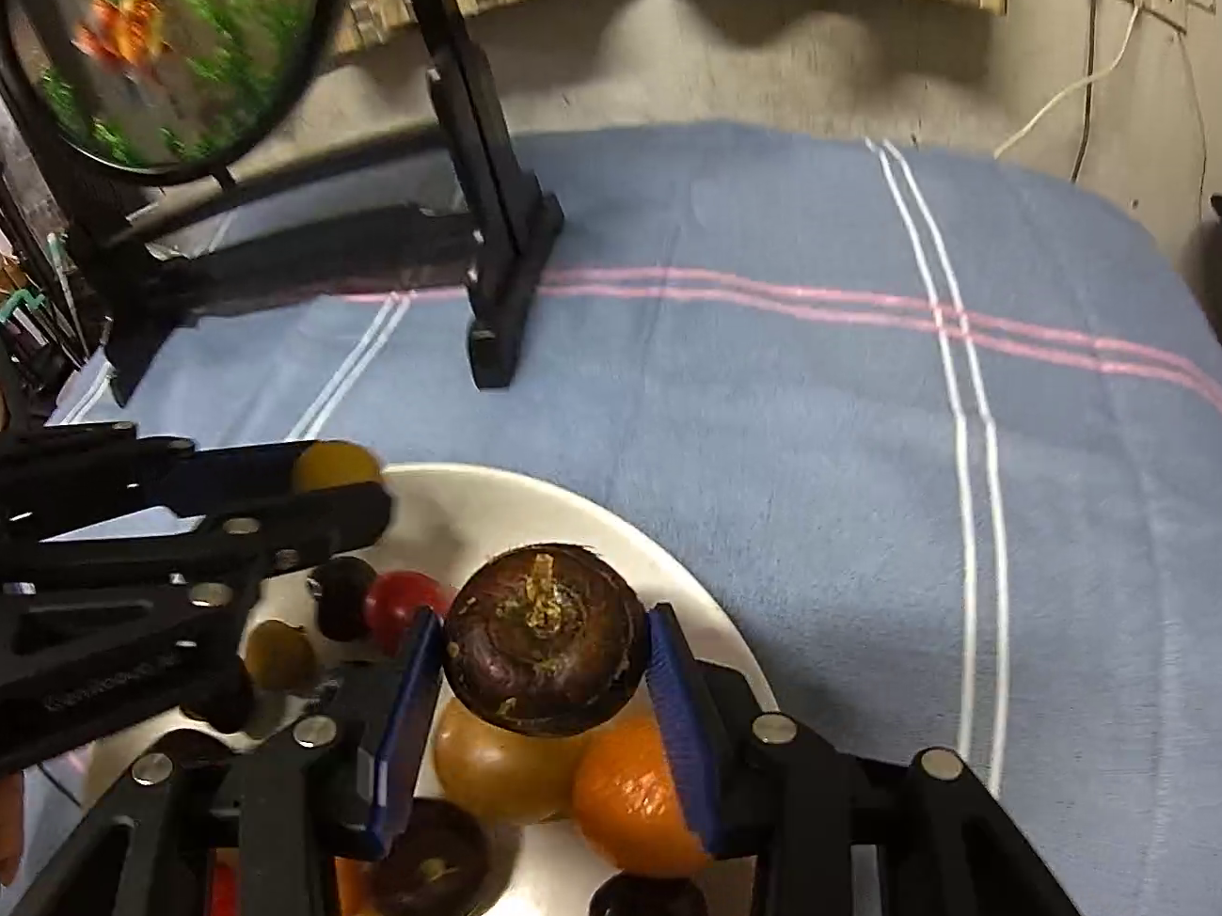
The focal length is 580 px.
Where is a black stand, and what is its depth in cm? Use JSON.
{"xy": [495, 244], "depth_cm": 26.7}
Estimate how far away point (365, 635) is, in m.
0.191
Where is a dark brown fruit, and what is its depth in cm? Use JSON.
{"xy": [547, 634], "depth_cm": 11.0}
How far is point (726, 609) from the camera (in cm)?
17.8
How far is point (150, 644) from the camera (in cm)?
6.8
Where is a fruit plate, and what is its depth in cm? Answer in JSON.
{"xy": [452, 515], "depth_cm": 20.4}
